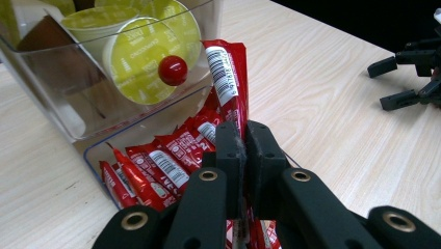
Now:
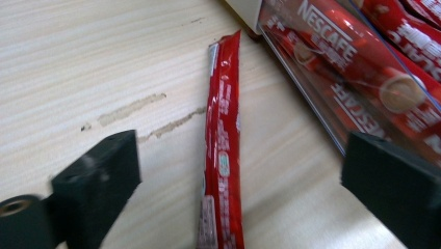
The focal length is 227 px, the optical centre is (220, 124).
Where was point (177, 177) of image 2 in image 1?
out of view
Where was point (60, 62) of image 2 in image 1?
out of view
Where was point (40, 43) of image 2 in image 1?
out of view
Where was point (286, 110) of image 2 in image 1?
out of view
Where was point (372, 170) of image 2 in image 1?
on the gripper
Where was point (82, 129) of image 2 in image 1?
out of view
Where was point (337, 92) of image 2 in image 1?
out of view
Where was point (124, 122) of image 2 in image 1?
out of view
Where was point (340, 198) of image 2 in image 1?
out of view
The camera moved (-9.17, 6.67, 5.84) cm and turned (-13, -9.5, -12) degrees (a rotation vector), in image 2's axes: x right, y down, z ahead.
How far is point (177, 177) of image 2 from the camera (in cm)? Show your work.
Same point in image 1: out of view, so can't triangulate
Estimated depth ≈ 12.9 cm
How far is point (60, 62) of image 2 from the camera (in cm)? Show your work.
Same point in image 1: out of view, so can't triangulate
Estimated depth ≈ 15.9 cm
